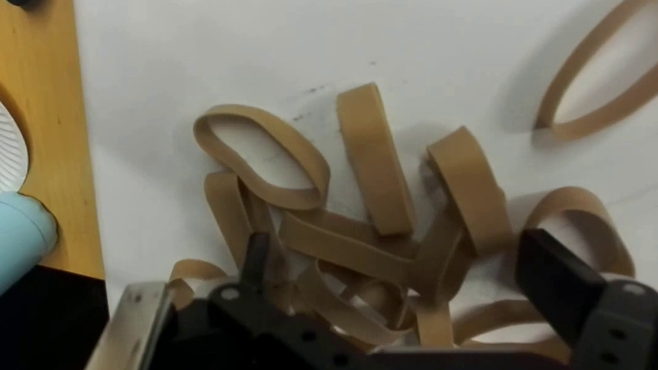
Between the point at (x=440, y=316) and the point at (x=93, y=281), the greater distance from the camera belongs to the point at (x=93, y=281).
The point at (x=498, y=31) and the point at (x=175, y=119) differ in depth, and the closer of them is the point at (x=498, y=31).
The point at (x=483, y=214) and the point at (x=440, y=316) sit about 0.043 m from each other.
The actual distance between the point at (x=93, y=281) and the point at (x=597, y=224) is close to 0.468 m.
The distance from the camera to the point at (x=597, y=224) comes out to 0.159 m.
